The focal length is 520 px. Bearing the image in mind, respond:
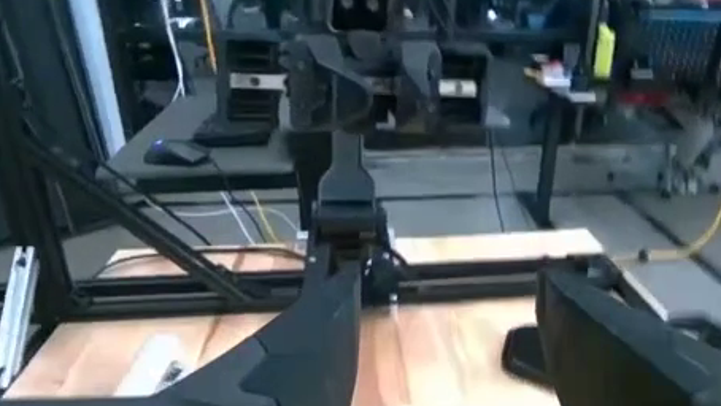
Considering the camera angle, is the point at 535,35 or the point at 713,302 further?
the point at 535,35

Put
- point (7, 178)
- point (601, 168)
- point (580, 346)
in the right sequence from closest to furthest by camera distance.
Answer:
point (580, 346), point (7, 178), point (601, 168)

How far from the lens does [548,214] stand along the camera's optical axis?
9.147 ft

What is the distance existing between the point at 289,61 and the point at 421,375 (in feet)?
1.24

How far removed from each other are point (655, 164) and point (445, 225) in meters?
1.63

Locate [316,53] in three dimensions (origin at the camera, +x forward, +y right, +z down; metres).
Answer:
(0.326, -0.026, -0.094)

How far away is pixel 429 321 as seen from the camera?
0.65 m

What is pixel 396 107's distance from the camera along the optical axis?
31.7cm

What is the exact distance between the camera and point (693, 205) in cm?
292.2

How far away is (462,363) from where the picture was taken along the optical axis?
57.4 centimetres

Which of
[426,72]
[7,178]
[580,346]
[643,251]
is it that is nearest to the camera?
[580,346]

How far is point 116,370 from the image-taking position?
0.58 metres

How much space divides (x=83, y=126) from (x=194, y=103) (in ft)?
6.54

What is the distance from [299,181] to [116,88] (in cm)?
279.9

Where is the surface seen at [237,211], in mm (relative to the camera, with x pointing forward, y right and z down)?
(2684, -613, 44)

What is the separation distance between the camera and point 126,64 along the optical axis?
345.1cm

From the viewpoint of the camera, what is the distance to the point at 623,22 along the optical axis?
209.4 centimetres

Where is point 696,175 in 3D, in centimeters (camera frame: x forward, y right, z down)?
(301.3, 208.6, -17.3)

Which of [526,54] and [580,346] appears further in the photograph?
[526,54]

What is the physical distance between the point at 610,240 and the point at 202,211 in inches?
82.97

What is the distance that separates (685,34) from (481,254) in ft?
6.28

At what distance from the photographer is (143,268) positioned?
0.77 metres

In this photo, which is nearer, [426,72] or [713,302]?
[426,72]
